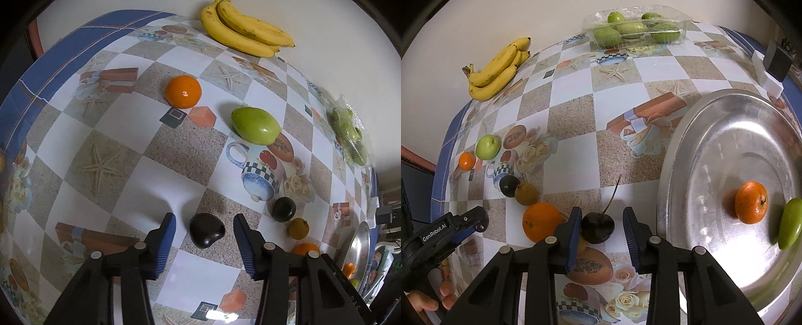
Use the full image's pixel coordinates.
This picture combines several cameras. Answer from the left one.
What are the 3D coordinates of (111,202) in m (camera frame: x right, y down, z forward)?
(-0.081, 0.023, 0.118)

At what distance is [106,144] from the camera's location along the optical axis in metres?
0.128

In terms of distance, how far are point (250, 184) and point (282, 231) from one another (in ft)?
0.231

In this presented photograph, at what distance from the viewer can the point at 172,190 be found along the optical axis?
0.444 ft

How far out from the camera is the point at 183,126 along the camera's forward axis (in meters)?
0.152

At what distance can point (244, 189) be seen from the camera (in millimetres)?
154

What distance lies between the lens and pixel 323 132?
0.226m

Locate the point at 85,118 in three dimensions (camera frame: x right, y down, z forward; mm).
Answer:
(-131, -64, 126)

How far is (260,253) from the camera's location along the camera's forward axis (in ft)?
0.238

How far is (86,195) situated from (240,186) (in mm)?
152

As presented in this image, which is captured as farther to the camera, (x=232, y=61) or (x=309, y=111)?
(x=309, y=111)

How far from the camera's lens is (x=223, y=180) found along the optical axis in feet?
0.492

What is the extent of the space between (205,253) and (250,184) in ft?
0.273

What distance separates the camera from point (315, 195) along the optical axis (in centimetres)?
18.1

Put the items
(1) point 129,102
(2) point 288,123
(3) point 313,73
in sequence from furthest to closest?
(3) point 313,73 → (2) point 288,123 → (1) point 129,102

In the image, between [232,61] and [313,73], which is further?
[313,73]

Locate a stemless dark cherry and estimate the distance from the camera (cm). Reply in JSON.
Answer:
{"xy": [206, 234], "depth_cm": 11.2}

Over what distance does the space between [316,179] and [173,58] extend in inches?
11.06
